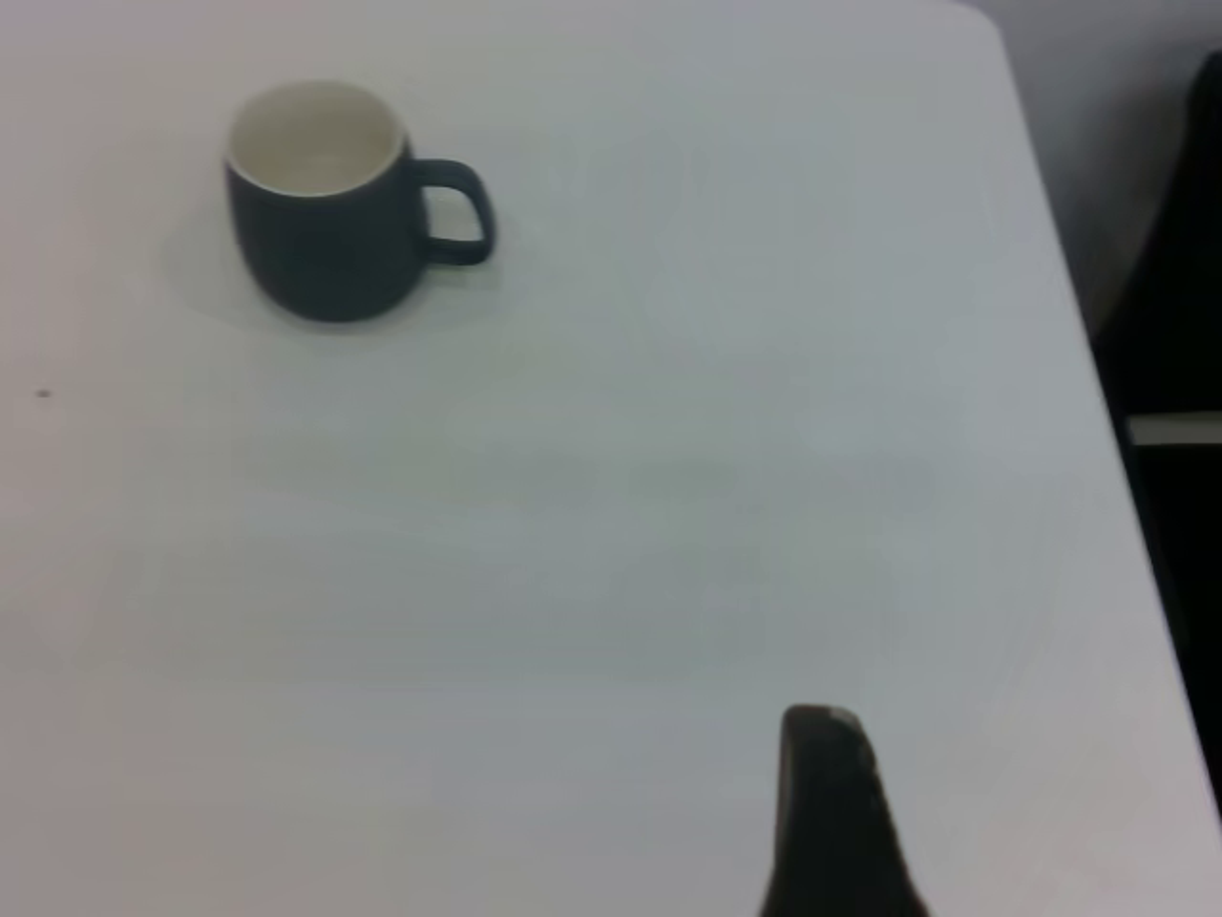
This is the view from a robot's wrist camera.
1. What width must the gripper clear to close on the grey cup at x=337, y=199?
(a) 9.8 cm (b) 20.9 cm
(a) 9.8 cm
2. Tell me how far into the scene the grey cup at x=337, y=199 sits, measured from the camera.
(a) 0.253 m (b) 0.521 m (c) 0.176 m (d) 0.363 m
(b) 0.521 m
